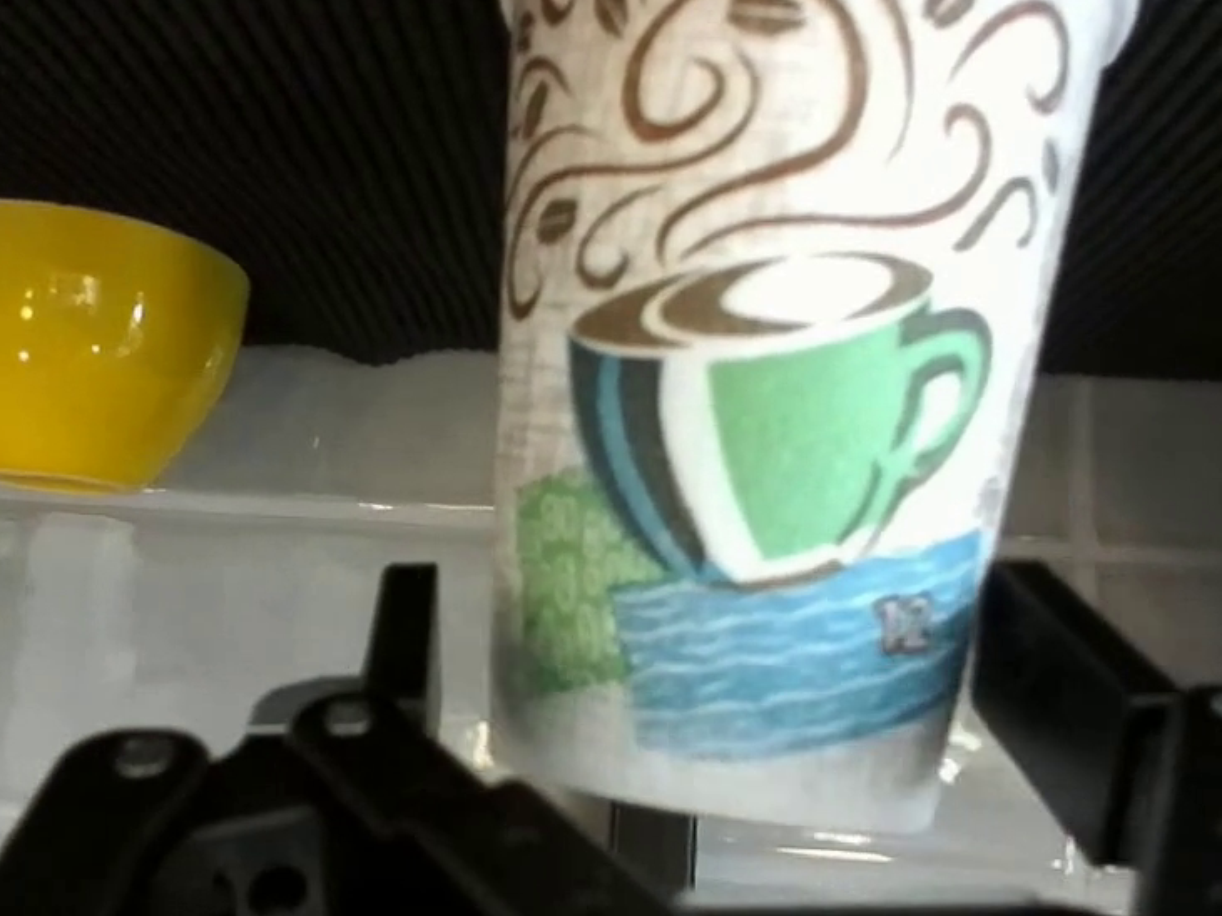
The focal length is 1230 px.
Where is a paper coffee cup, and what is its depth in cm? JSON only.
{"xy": [818, 35], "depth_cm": 12.0}
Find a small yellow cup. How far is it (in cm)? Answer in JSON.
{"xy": [52, 308], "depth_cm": 30.2}
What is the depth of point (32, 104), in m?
0.236
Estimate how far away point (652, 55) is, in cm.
12.6
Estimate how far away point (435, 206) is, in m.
0.274
